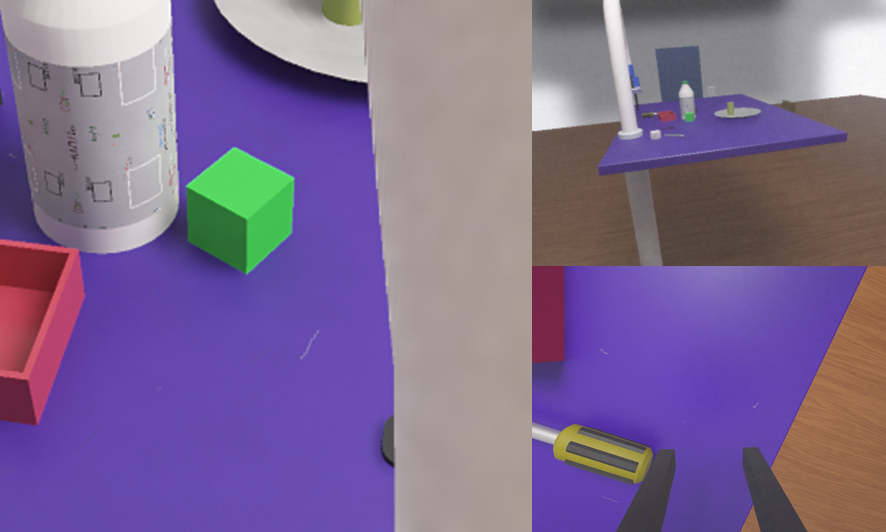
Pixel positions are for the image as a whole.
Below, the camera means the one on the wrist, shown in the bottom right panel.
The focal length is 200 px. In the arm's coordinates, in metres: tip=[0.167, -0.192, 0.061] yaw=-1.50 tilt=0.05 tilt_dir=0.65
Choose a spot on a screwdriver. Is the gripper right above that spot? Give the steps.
Screwdriver: at (598, 452)
Spot straight below the gripper: (710, 424)
Error right in the image: about -0.068 m
Error up in the image: about -0.007 m
Image right, in the arm's axes = (cos(yaw), sin(yaw)) = (cos(-1.50), sin(-1.50)) = (0.071, -0.997)
Image up, in the arm's axes = (-sin(yaw), cos(yaw)) = (0.997, 0.071)
Move = error right * image right + error up * image up = -0.068 * (0.071, -0.997) + (-0.007) * (0.997, 0.071) = (-0.012, 0.067) m
New position = tip + move = (0.167, -0.192) + (-0.012, 0.067) = (0.155, -0.125) m
Length of the move = sqrt((-0.012)^2 + 0.067^2) = 0.068 m
Lined up (within 0.02 m)? 0.068 >= 0.02, so no
